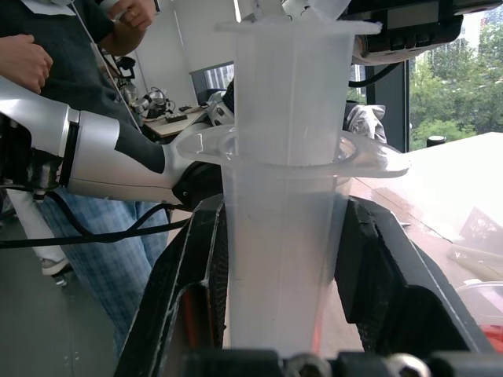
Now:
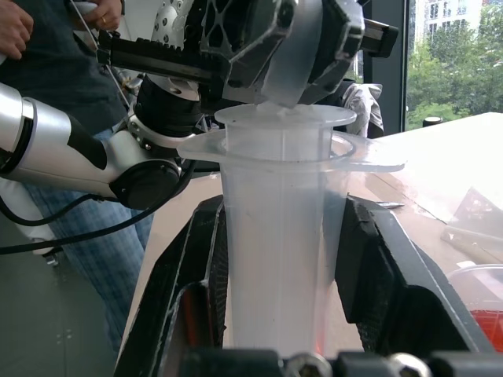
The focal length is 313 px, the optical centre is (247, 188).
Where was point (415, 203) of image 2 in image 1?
[421, 223]
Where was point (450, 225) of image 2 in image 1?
[456, 244]
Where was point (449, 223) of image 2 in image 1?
[454, 242]
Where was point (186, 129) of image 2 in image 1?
hidden
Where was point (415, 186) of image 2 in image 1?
[420, 205]
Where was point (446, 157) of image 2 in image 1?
[450, 176]
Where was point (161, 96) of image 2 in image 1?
moved
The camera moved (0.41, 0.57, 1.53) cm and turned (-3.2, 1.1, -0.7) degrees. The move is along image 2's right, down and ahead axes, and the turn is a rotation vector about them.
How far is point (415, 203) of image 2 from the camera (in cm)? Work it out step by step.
In image 1: (421, 223)
Lens distortion: small
Corrected for the turn = (421, 223) rotated by (3.2, -1.1, 0.7) degrees = (412, 207)
Disparity in y = 207 - 203 = 4 px, too small to triangulate
Estimated depth: about 42.2 cm
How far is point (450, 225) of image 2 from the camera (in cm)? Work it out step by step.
In image 1: (456, 244)
Lens distortion: small
Corrected for the turn = (456, 244) rotated by (3.2, -1.1, 0.7) degrees = (445, 228)
Disparity in x = 445 - 450 = -5 px, too small to triangulate
Estimated depth: about 35.6 cm
